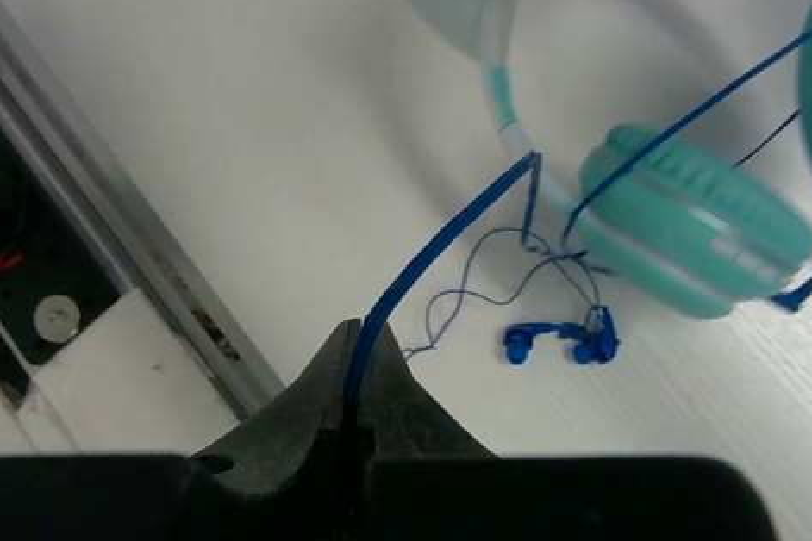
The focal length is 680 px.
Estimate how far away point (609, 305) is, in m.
0.361
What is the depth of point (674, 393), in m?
0.351
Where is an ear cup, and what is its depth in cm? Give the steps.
Position in the image: (688, 226)
Endpoints: (624, 177), (773, 291)
Size in pixels = √((773 - 624)² + (291 - 177)²) = 188 px
True size ≈ 6.8 cm
Distance from the camera = focal length × true size / size in pixels = 680 × 6.8 / 188 = 24.6 cm
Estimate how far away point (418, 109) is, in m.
0.389
